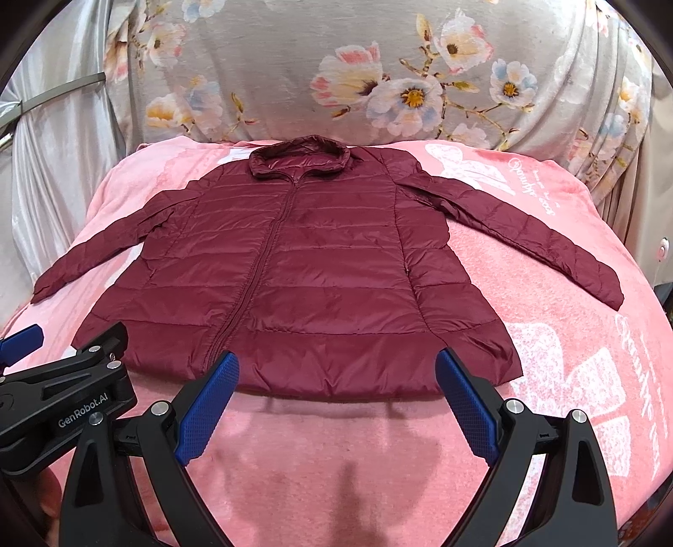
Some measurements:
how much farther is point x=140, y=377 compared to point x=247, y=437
0.030 m
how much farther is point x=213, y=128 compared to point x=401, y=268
0.337 m
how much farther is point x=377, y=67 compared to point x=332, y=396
0.284 m
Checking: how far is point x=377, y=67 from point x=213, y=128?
0.515 m
